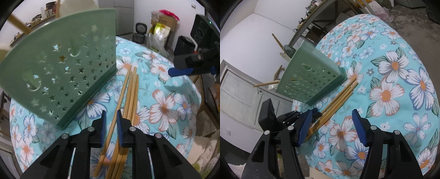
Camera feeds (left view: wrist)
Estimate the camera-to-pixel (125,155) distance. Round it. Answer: roughly 10 centimeters
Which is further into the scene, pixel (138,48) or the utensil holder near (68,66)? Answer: pixel (138,48)
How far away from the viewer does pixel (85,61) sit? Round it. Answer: roughly 11 centimeters
